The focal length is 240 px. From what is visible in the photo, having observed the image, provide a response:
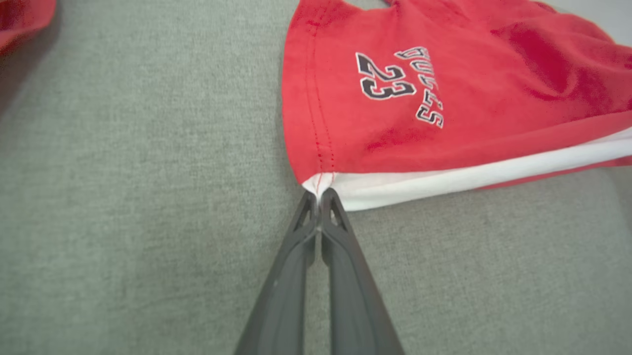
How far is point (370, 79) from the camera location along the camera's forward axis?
0.447 feet

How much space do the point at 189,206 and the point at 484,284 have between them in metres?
0.143

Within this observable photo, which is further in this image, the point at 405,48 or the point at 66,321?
the point at 405,48

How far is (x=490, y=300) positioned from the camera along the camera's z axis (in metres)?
0.115

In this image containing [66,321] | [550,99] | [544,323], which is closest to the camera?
[66,321]

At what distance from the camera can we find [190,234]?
0.093 m

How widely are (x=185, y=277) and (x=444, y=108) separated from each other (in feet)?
0.534

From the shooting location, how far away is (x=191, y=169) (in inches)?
4.01

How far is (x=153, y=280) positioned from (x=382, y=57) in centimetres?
16.0

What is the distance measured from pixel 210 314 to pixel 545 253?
0.178m

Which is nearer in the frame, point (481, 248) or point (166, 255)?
point (166, 255)

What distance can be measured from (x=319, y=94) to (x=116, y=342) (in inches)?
5.12

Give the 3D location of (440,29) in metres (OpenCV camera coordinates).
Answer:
(0.099, -0.110, 0.183)

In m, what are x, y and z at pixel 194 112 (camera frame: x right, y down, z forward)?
(-0.055, -0.027, 0.112)

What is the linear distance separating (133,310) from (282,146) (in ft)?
0.277

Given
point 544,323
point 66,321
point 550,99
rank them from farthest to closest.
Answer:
point 550,99 > point 544,323 > point 66,321

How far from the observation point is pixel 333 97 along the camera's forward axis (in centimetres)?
12.7

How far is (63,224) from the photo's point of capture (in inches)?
3.36

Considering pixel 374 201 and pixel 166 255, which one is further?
pixel 374 201

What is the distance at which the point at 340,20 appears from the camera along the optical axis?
15.6 centimetres

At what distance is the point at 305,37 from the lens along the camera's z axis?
0.476 feet

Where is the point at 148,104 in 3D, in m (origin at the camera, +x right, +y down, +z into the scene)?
(-0.075, -0.030, 0.109)

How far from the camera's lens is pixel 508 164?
0.447ft
